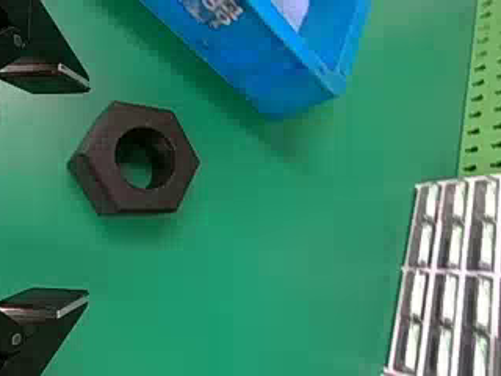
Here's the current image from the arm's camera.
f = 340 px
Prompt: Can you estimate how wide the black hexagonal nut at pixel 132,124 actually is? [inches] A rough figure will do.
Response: approximately 4 in

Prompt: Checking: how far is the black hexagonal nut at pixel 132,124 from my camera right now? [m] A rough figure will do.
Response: approximately 0.26 m

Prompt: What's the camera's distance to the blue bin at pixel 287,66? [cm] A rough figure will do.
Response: approximately 33 cm

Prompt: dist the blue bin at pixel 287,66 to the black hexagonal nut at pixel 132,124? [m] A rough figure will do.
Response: approximately 0.16 m

